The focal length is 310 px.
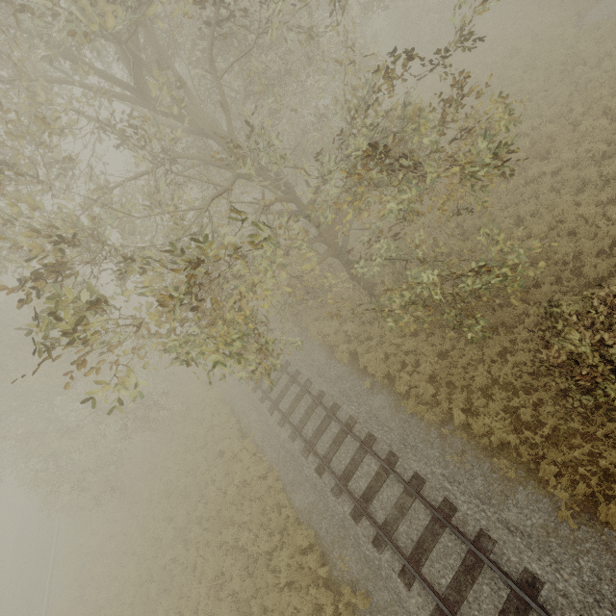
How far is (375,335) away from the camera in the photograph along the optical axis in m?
14.0

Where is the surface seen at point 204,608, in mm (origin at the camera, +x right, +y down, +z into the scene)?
(-4099, 11917, 12203)

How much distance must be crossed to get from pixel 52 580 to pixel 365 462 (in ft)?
82.2

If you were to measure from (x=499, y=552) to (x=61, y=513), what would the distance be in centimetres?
2668

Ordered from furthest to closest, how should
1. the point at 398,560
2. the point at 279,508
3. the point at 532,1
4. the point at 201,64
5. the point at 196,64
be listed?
the point at 532,1, the point at 279,508, the point at 201,64, the point at 196,64, the point at 398,560

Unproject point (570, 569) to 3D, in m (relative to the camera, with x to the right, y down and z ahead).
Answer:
(5.78, 5.76, 6.79)

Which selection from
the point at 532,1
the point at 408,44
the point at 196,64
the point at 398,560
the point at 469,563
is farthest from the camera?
the point at 408,44

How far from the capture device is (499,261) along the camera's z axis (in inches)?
372

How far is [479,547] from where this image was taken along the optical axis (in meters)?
7.74

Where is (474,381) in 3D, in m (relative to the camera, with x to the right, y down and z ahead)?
(5.45, 2.40, 10.05)

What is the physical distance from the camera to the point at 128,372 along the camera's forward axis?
206 inches

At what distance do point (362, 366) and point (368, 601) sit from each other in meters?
7.48

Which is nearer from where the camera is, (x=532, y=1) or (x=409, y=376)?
(x=409, y=376)

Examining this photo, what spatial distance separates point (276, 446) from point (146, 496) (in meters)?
10.8

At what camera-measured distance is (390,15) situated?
2242cm

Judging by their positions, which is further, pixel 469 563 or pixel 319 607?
pixel 319 607

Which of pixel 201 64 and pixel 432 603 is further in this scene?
pixel 201 64

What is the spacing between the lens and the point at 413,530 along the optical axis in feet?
29.1

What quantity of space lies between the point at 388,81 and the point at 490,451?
9.95m

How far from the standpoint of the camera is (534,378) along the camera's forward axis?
9.48m

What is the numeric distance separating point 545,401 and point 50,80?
15.7 m

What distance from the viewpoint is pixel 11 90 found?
23.8 feet
